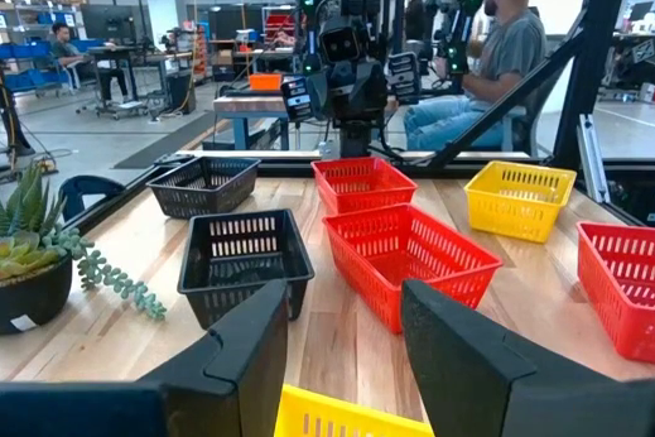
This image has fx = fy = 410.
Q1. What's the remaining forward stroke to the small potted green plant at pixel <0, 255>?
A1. 21.1 centimeters

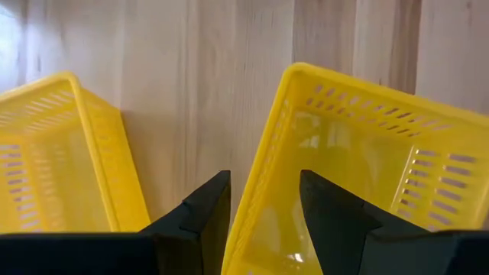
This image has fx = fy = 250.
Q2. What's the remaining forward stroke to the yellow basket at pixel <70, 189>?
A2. 7.8 centimeters

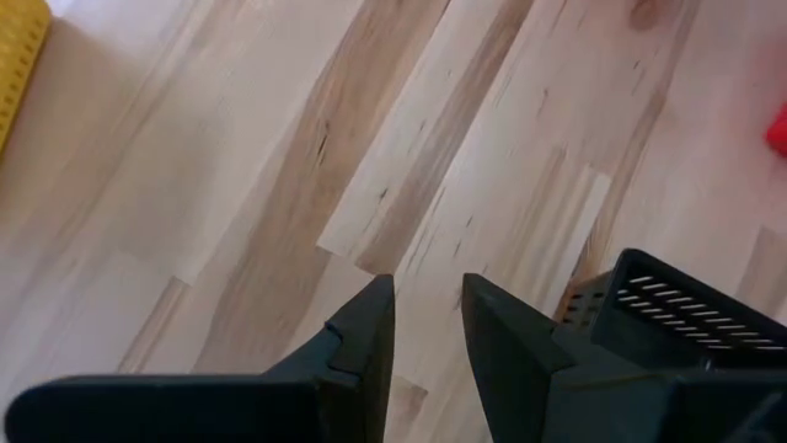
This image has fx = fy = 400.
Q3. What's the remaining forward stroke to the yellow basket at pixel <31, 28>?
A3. 12.0 centimeters

